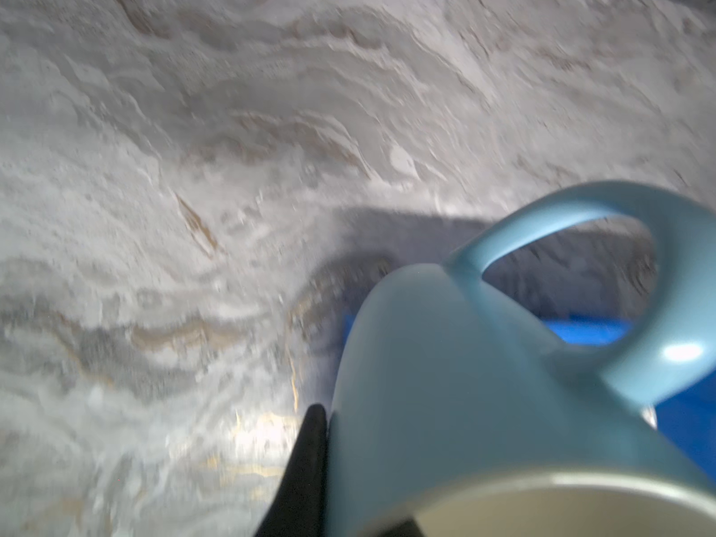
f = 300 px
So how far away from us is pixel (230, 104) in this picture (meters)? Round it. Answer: 0.23 m
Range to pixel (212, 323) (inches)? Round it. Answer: 9 in
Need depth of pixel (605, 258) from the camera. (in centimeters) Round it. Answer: 36 cm
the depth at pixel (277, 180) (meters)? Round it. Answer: 0.25 m
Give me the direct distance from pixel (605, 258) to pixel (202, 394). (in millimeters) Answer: 437 mm
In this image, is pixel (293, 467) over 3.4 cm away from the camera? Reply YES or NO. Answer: YES
